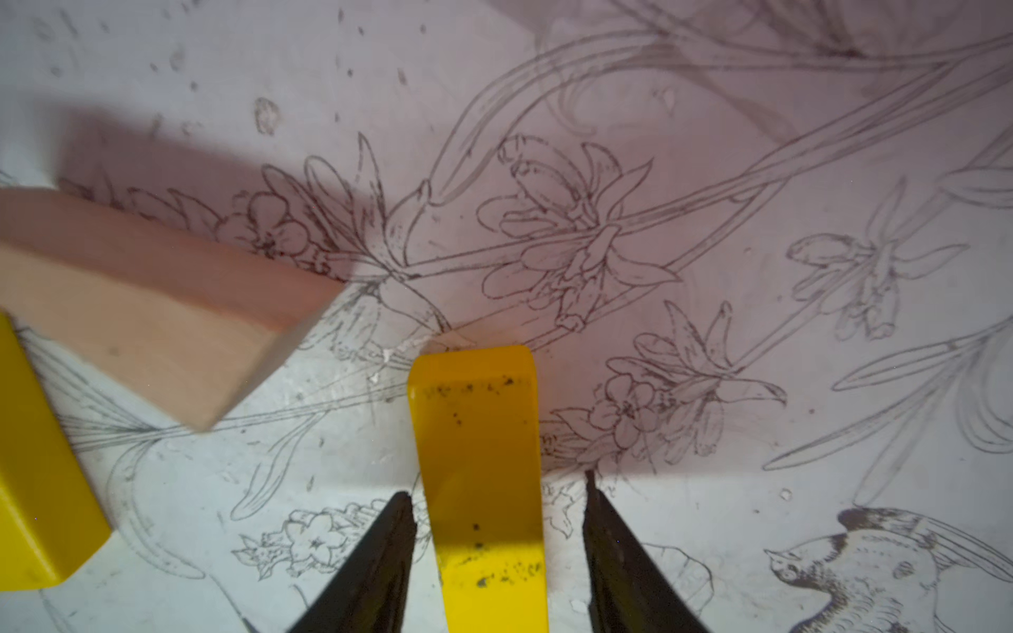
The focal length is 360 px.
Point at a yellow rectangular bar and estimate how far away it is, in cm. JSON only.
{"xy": [472, 392], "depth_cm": 8.2}
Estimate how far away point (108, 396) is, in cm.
9.5
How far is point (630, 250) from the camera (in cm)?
8.9
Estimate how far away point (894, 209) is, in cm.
8.9
